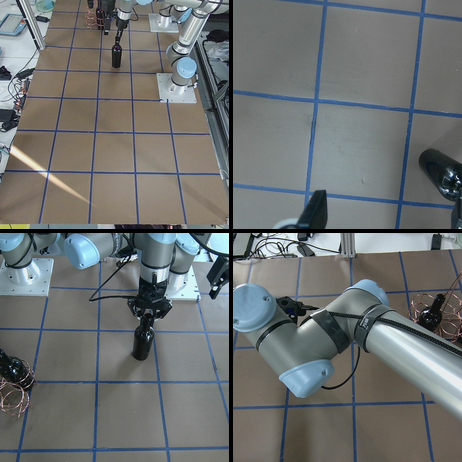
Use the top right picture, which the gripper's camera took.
(1) Does the bottle at pixel (445, 174) appear on the right-hand side relative to the gripper? Answer yes or no.
Solution: Yes
(2) remaining end effector advance to the bottle at pixel (445, 174)? A rough figure will do. Tell me briefly.
Solution: Roughly 248 mm.
